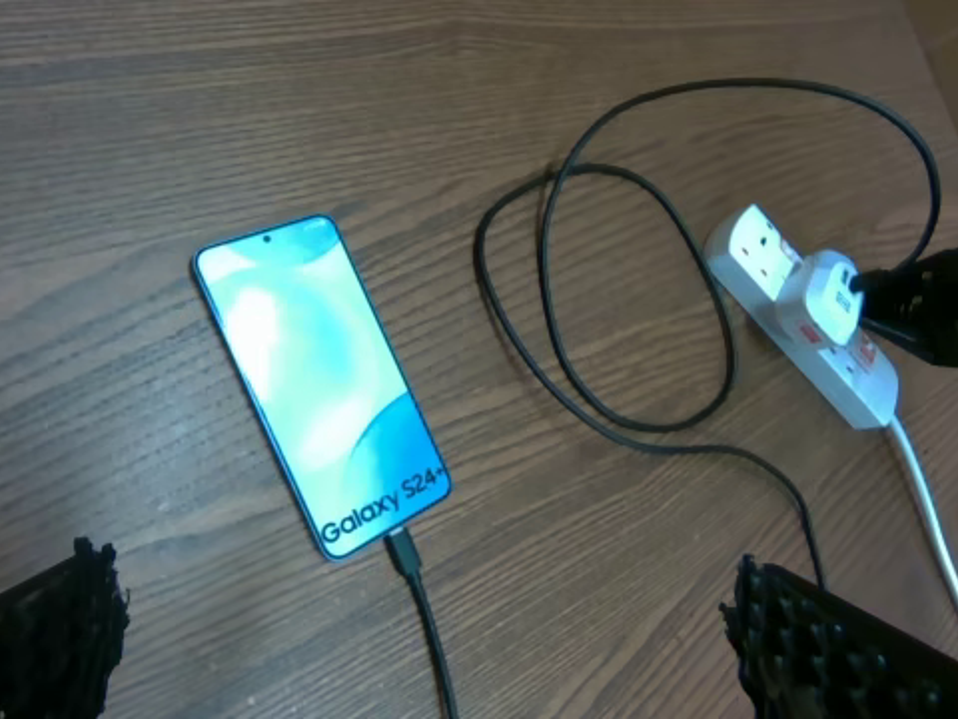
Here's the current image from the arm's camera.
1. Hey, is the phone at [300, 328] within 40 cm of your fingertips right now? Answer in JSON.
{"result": true}
